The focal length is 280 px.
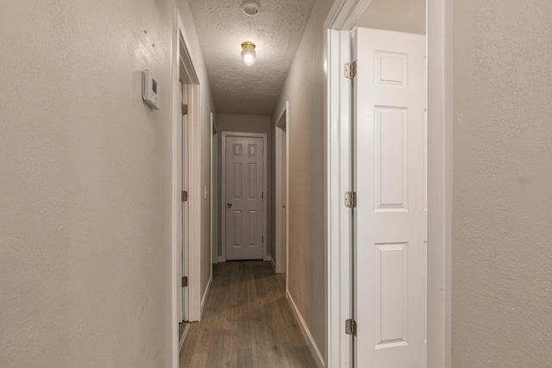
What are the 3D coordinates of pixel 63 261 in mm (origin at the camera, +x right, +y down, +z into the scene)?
(-427, 156, 570)

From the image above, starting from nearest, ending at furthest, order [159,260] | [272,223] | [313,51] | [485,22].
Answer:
[485,22]
[159,260]
[313,51]
[272,223]

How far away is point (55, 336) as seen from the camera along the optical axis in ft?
1.79

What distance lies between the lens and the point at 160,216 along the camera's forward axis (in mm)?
1284

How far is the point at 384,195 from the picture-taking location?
1617mm

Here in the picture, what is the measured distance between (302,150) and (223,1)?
1.20 m

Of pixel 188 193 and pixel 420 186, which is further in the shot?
pixel 188 193

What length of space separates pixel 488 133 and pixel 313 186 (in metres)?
1.40

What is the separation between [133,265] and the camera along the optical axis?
37.4 inches

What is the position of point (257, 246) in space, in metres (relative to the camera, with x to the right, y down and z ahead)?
(-0.31, 1.04, 4.70)

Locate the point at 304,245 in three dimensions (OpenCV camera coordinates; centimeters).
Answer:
(23, 49, 226)

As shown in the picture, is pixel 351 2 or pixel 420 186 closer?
pixel 351 2

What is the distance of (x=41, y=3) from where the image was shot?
510 millimetres

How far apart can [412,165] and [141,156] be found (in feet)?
4.70

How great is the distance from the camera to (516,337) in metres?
0.57

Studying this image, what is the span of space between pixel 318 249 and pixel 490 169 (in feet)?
4.39

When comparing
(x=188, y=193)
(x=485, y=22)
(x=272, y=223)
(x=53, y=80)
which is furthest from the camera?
(x=272, y=223)

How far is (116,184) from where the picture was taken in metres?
0.82

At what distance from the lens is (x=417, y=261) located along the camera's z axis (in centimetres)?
167

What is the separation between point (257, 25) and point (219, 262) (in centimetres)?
349

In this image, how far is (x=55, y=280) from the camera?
1.79ft

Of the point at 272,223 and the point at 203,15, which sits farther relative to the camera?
the point at 272,223

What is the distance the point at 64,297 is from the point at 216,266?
3889 mm
